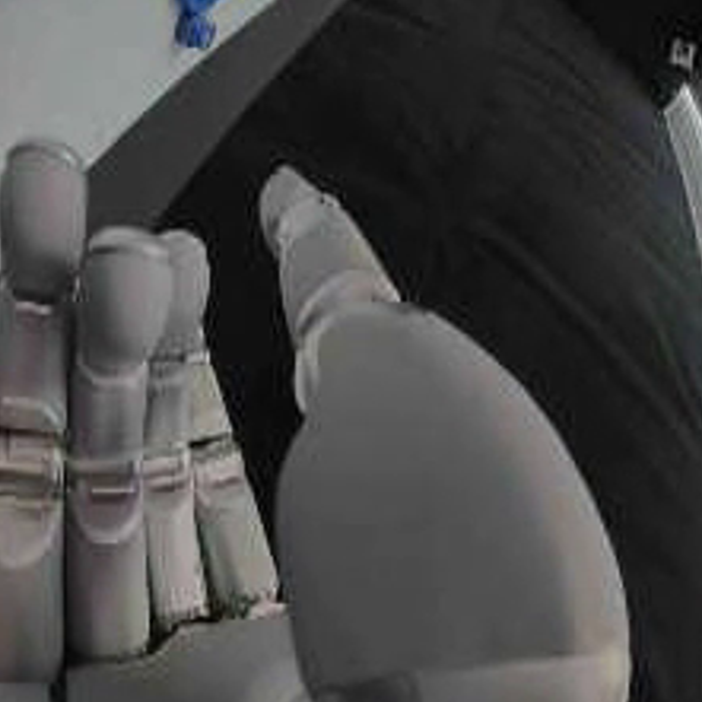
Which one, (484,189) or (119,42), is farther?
(484,189)

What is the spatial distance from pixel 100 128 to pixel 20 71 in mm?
81

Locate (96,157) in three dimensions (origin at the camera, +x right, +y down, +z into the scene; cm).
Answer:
(-14.8, -9.5, 21.6)

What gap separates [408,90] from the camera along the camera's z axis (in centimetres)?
116.5

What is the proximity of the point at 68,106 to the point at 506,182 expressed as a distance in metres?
1.221

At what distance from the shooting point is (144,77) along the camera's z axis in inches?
8.74

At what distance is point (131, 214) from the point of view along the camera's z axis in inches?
12.23

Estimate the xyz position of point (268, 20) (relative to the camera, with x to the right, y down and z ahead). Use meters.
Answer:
(-0.075, -0.269, 0.381)

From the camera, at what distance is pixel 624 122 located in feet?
6.407

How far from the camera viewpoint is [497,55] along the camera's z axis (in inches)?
60.41

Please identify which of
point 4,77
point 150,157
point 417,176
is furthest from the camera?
point 417,176

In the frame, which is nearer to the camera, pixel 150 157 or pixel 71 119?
pixel 71 119

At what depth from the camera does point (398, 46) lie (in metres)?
1.250

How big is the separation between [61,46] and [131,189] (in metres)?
0.155

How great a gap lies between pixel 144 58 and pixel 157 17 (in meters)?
0.022

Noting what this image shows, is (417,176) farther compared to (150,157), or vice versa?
(417,176)

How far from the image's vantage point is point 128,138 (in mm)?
250

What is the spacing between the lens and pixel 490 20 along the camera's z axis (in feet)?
5.490

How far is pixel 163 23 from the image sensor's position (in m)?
0.209

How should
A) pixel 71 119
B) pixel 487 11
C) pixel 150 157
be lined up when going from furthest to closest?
pixel 487 11 → pixel 150 157 → pixel 71 119

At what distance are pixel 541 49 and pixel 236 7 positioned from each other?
205.2 cm

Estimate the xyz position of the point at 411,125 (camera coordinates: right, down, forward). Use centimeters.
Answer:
(17.3, -48.4, 110.3)

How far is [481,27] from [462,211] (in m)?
1.009
